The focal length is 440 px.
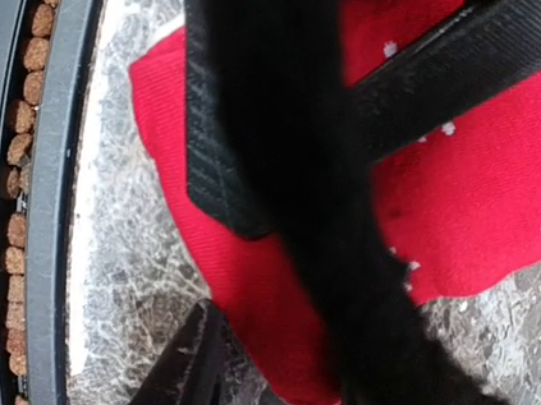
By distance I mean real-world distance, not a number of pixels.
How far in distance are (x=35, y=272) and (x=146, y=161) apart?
0.129 ft

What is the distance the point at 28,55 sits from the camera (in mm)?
91

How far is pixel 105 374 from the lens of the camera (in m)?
0.10

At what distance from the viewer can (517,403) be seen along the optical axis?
0.411ft

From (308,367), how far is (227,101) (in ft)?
0.22

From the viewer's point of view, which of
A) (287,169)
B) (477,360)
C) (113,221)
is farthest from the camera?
(477,360)

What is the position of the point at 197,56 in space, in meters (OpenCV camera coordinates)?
(-0.011, -0.022, 0.063)

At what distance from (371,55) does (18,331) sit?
113 millimetres

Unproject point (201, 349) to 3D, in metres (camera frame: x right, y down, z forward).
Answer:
(-0.011, 0.023, 0.065)

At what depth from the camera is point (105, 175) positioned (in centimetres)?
9.5

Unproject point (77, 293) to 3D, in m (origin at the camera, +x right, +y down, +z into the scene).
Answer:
(-0.046, 0.022, 0.097)

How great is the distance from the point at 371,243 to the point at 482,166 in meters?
0.04

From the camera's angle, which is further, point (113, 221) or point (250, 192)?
point (113, 221)

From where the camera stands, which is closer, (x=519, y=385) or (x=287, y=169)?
(x=287, y=169)

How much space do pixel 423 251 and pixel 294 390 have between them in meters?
0.05

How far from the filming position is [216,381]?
0.256 ft

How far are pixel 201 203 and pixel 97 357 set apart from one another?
5.3 cm

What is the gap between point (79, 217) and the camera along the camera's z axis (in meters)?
0.10

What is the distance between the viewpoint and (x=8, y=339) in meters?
0.10

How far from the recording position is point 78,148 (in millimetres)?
93

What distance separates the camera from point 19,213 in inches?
3.90

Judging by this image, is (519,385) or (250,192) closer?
(250,192)

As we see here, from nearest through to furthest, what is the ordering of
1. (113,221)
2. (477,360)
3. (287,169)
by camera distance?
(287,169)
(113,221)
(477,360)
